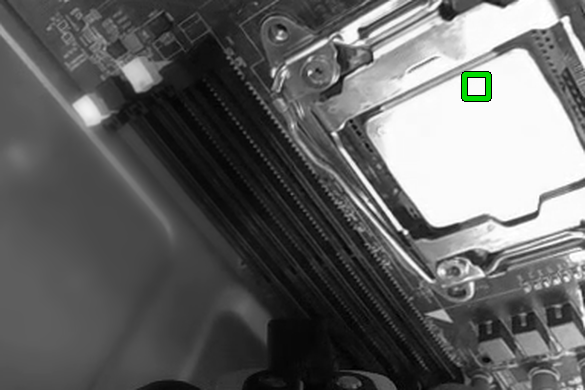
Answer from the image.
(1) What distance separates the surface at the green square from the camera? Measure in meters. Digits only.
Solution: 0.135
